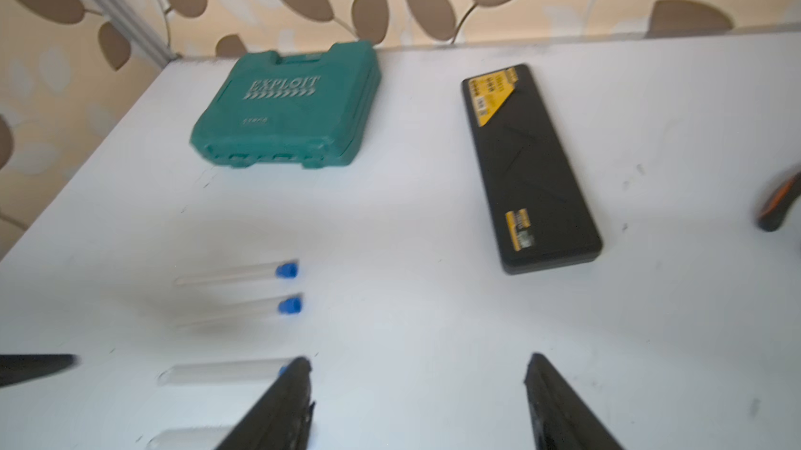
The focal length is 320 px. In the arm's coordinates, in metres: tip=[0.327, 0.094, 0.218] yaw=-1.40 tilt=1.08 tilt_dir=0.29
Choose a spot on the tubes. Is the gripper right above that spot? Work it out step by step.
Tubes: at (236, 273)
Going straight down, the gripper lands at: (470, 411)
Gap right in the image ~ -0.267 m
Gap up in the image ~ 0.130 m
Image right, in the arm's axes = (cos(yaw), sin(yaw)) = (cos(-1.40), sin(-1.40)) = (0.170, -0.985)
Image up, in the arm's axes = (-sin(yaw), cos(yaw)) = (0.985, 0.170)
Move = gap right * image right + gap up * image up = -0.267 * (0.170, -0.985) + 0.130 * (0.985, 0.170) = (0.083, 0.285) m
New position = tip + move = (0.327, 0.094) + (0.083, 0.285) = (0.410, 0.379) m
Length of the move = sqrt(0.083**2 + 0.285**2) = 0.297 m
Lined up (within 0.02 m)? 0.297 >= 0.02, so no
